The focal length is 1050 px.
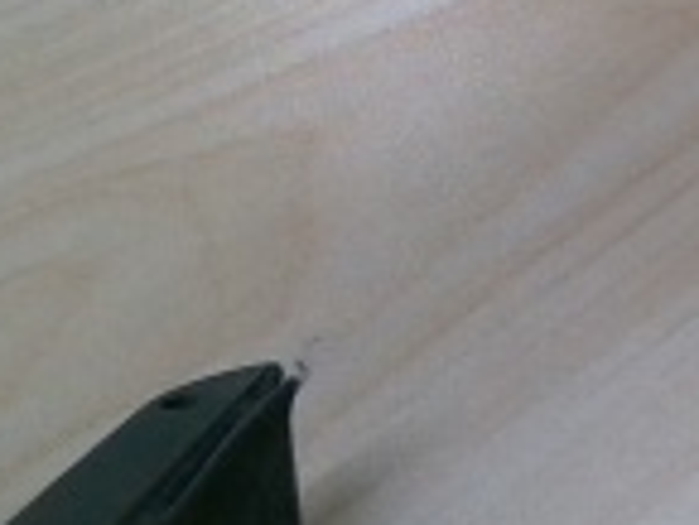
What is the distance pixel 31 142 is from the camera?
15.0cm

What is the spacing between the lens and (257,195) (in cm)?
13.8

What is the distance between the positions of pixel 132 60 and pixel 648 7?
0.071 m

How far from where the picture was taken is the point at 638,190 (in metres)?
0.127

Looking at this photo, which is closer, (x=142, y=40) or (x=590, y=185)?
(x=590, y=185)

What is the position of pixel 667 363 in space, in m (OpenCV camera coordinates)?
(0.036, 0.011, 0.114)

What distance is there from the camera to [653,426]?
11.0cm

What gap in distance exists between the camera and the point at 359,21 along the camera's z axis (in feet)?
0.496

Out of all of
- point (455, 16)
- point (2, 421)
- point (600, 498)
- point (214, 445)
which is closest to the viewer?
point (214, 445)

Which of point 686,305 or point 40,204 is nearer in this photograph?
point 686,305

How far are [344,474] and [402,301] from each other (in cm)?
2.2

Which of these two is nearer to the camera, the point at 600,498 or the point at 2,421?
the point at 600,498

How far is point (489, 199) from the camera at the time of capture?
131 mm

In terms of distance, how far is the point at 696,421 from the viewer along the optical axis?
109 millimetres

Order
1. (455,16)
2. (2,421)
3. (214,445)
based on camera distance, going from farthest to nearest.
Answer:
1. (455,16)
2. (2,421)
3. (214,445)

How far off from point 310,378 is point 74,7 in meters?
0.071

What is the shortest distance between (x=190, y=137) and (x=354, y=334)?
0.038 meters

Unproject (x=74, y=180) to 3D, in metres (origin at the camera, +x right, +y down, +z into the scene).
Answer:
(-0.033, -0.010, 0.145)

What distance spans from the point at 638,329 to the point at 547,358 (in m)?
0.011

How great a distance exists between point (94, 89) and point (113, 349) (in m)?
0.041

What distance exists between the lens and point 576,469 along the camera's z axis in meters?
0.109

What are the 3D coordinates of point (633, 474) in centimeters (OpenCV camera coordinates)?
(3.0, 2.3, 10.8)

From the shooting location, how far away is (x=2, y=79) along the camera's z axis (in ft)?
0.515
